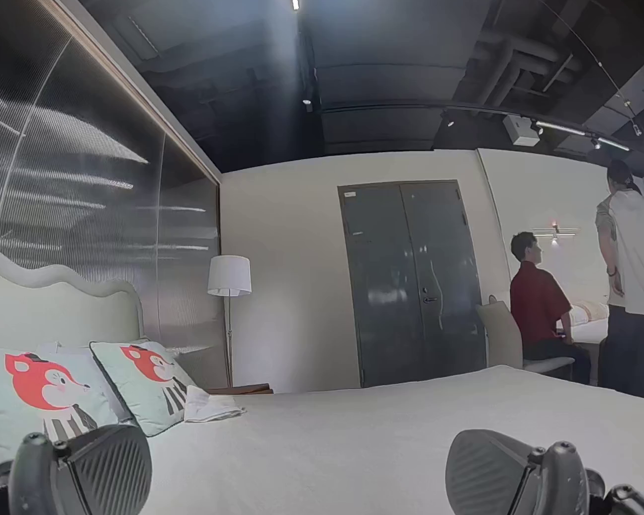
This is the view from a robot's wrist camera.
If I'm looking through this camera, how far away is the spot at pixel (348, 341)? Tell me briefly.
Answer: Approximately 9.0 feet.
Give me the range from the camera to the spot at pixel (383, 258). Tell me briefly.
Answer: About 9.6 feet from the camera.
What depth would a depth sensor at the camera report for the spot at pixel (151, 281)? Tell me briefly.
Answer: About 5.4 feet from the camera.
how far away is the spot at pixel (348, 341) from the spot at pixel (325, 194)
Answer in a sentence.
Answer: They're about 5.2 feet apart.
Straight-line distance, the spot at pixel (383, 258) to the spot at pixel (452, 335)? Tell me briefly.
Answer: roughly 3.6 feet
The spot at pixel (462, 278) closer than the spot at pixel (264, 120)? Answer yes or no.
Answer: Yes
